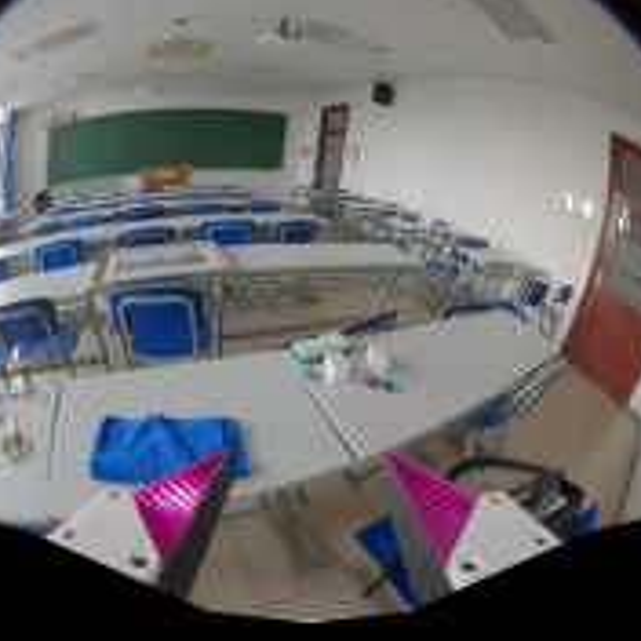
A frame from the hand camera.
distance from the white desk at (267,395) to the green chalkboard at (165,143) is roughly 7.04 m
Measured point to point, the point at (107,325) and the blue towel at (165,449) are 2.25 m apart.
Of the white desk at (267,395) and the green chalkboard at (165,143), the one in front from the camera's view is the white desk.
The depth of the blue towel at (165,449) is 0.49 m.
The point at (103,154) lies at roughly 4.80 m from the camera.
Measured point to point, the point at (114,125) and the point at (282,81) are 3.66 m apart.
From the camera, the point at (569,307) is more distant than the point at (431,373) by 1.92 m.
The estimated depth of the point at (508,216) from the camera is 3.35 m.
